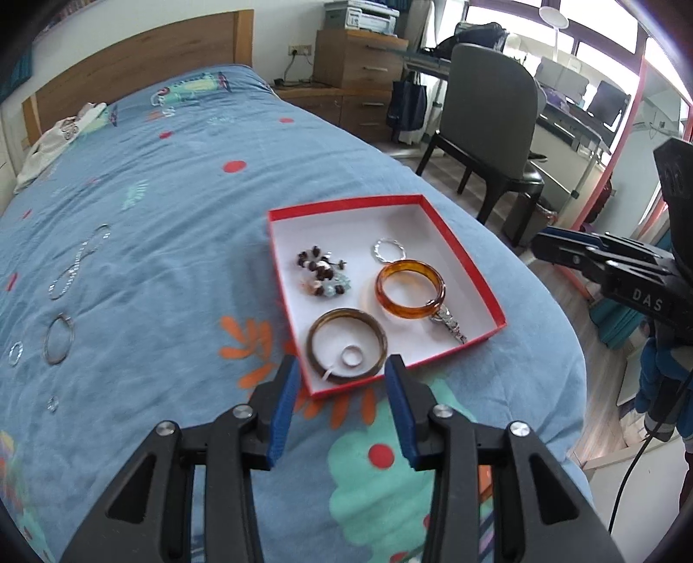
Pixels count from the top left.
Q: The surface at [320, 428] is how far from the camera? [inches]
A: 7.7
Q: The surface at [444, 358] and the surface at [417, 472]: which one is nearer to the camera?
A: surface at [417, 472]
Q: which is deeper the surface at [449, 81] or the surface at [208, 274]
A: surface at [449, 81]
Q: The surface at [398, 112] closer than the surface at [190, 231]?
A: no
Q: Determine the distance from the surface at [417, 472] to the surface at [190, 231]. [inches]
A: 14.6
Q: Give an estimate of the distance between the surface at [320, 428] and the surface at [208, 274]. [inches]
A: 7.8
